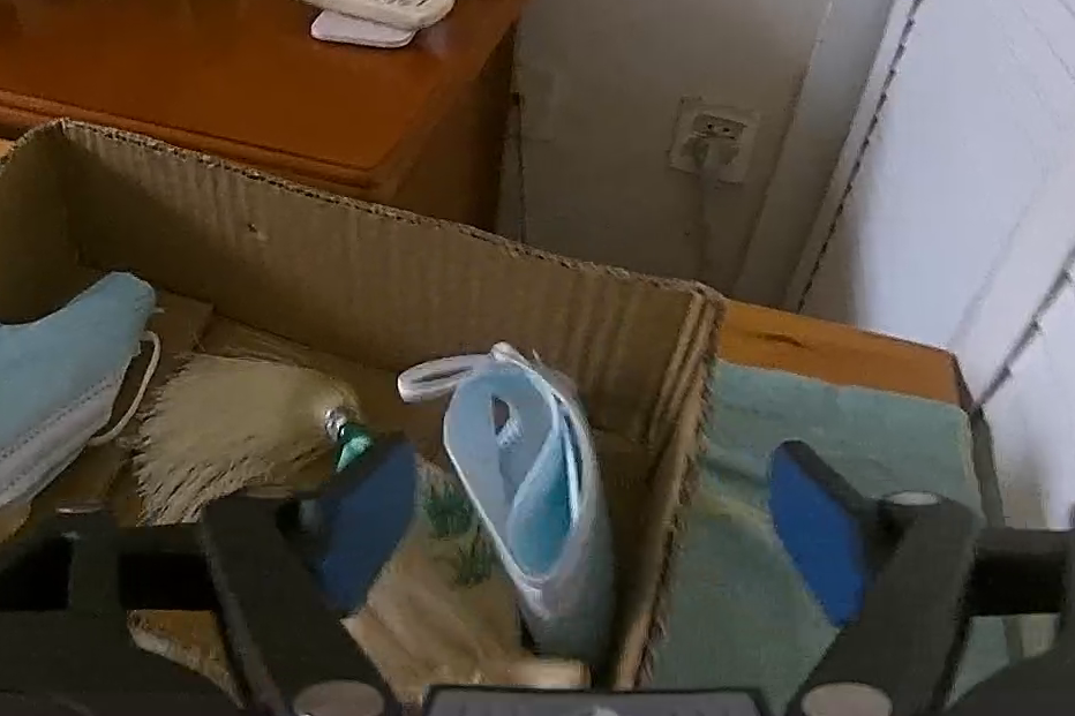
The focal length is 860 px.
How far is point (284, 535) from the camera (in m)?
0.088
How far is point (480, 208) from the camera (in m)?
0.884
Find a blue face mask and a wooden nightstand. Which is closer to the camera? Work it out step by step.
Blue face mask: at (540, 505), depth ≈ 18.3 cm
Wooden nightstand: at (211, 90), depth ≈ 50.8 cm
Depths: 18.3 < 50.8
Closer to the camera: blue face mask
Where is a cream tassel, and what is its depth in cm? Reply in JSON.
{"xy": [246, 424], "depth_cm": 24.2}
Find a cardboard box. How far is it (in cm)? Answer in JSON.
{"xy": [396, 240], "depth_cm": 24.0}
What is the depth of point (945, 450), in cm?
29.3
